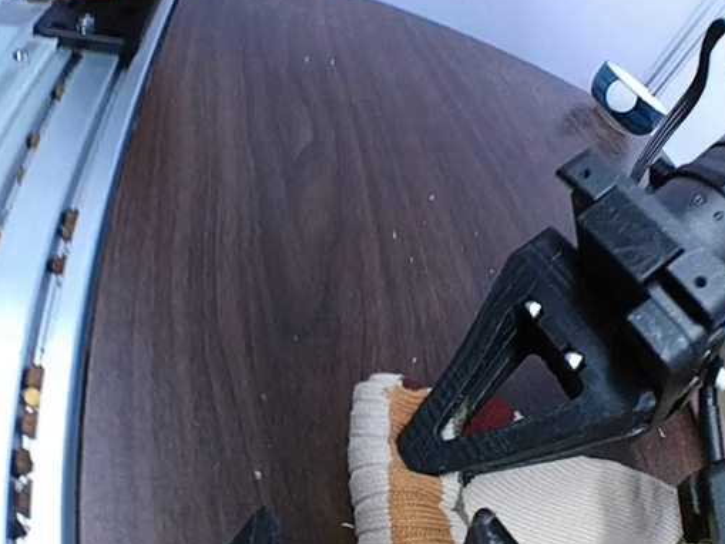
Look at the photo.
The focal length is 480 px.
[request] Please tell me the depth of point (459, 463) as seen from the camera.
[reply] 5.3 in
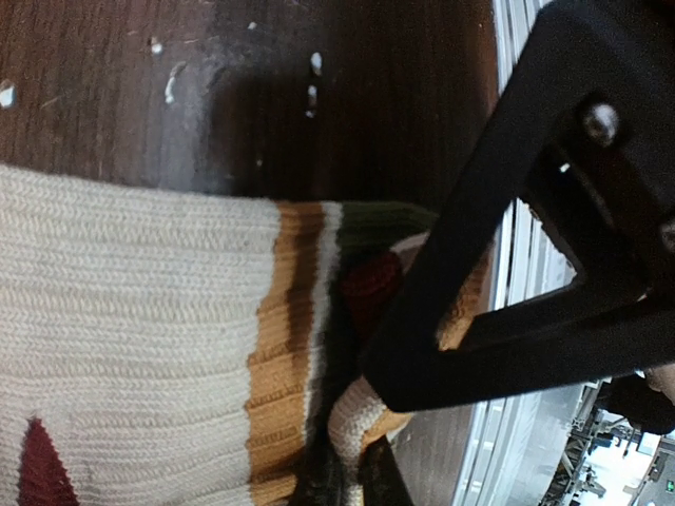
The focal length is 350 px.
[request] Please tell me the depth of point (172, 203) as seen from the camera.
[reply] 2.3 in
